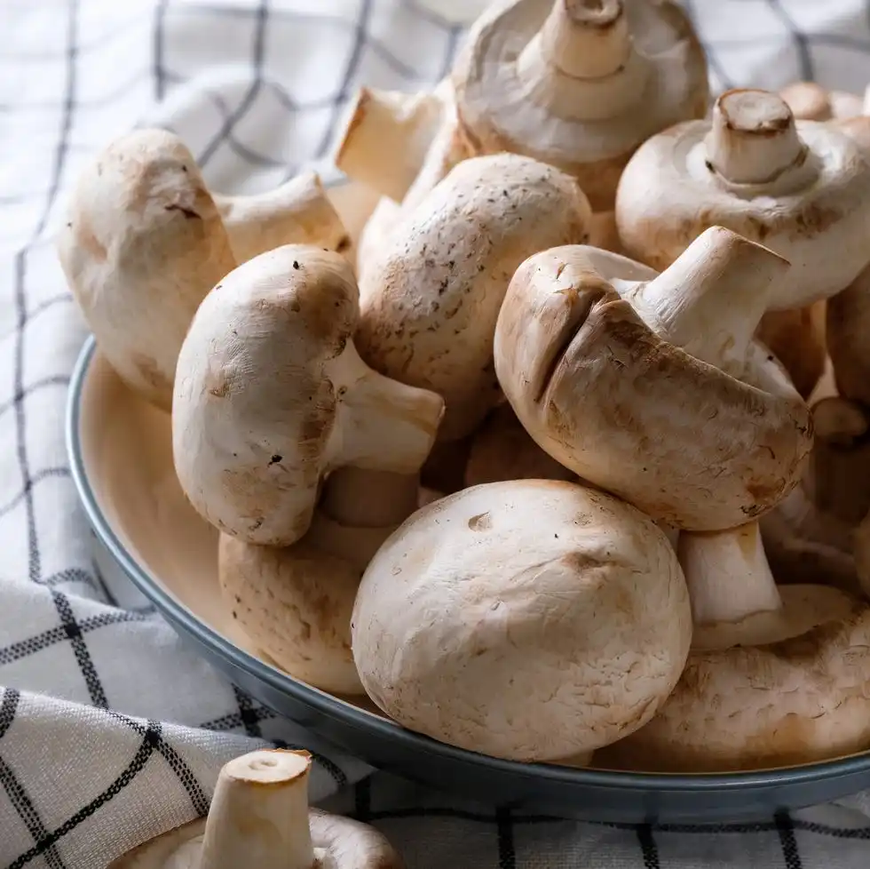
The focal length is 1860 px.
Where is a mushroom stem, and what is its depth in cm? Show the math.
Position in the image: (713, 298)
Edge pixels: (667, 340), (766, 248)
Apparent size = √((766 − 667)² + (340 − 248)²) = 135 px
True size ≈ 2.2 cm
Distance from the camera = focal length × true size ÷ apparent size = 1860 × 2.2 ÷ 135 = 30.3 cm
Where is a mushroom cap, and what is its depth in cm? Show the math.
Position in the image: (524, 621)
Edge pixels: (351, 632), (689, 610)
Apparent size = √((689 − 351)² + (632 − 610)²) = 339 px
True size ≈ 5.4 cm
Distance from the camera = focal length × true size ÷ apparent size = 1860 × 5.4 ÷ 339 = 29.6 cm
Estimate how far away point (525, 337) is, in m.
0.306
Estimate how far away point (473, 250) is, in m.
0.327
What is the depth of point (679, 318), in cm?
30.7
